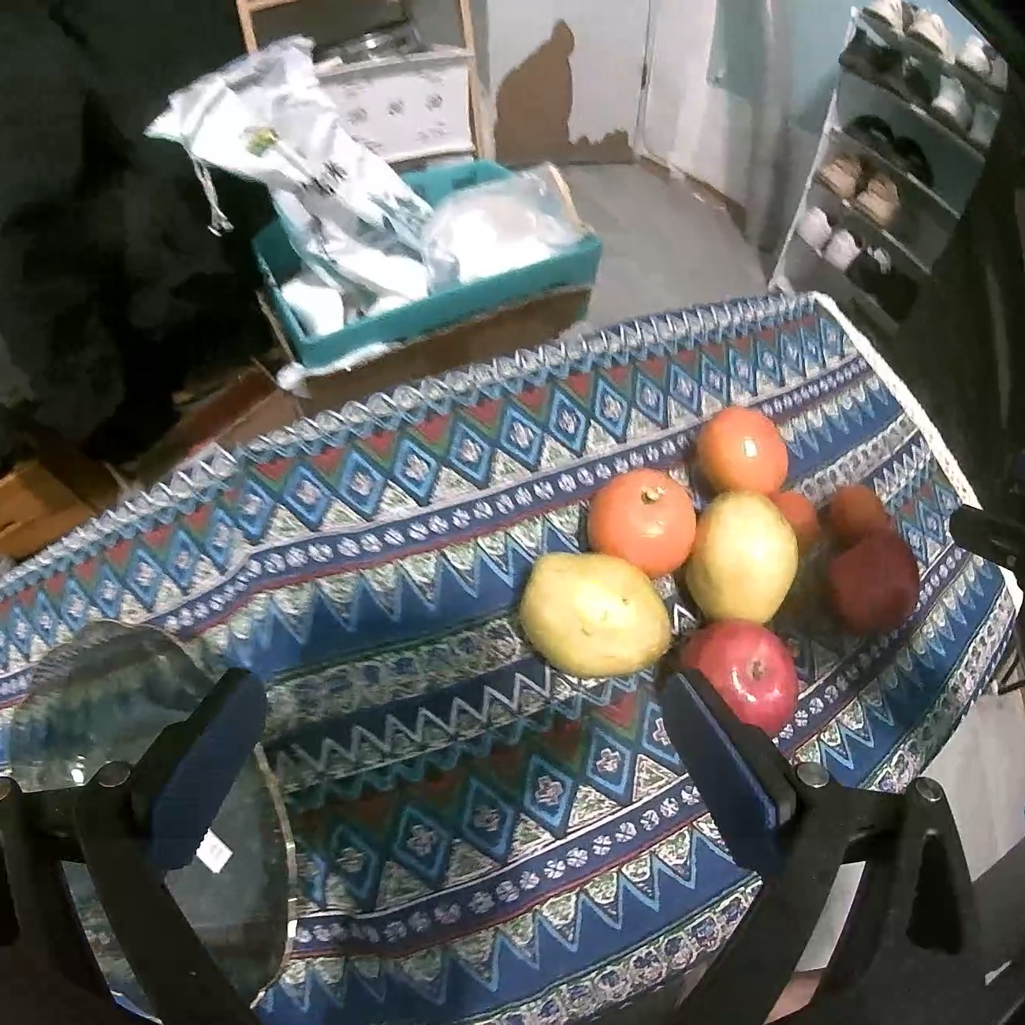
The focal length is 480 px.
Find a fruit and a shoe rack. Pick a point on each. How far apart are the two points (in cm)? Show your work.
Fruit: at (589, 613), depth ≈ 21.1 cm
Shoe rack: at (808, 268), depth ≈ 83.1 cm
Gap in the image plane ≈ 105.6 cm
Depth gap = 83.1 − 21.1 = 62.0 cm
Distance = √(gap in the image plane² + depth gap²) = √(105.6² + 62.0²) = 122.5 cm
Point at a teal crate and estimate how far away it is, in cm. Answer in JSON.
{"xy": [572, 268], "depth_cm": 46.0}
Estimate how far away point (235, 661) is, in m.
0.250
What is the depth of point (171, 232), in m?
0.375
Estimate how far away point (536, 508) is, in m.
0.297
